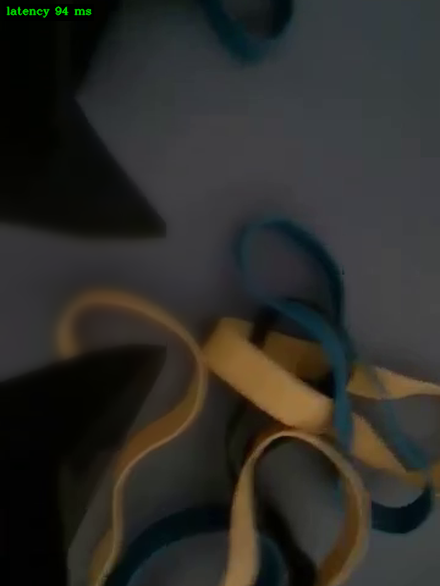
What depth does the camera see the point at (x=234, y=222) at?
It's about 16.4 cm away.

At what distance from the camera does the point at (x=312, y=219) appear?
I'd estimate 17.4 cm.

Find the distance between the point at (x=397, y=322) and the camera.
19.2 cm from the camera.

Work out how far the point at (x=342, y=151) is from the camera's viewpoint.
17.4 cm or so.

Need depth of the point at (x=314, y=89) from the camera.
Estimated at 16.7 cm.

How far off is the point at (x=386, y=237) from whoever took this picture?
I'd say 18.5 cm.

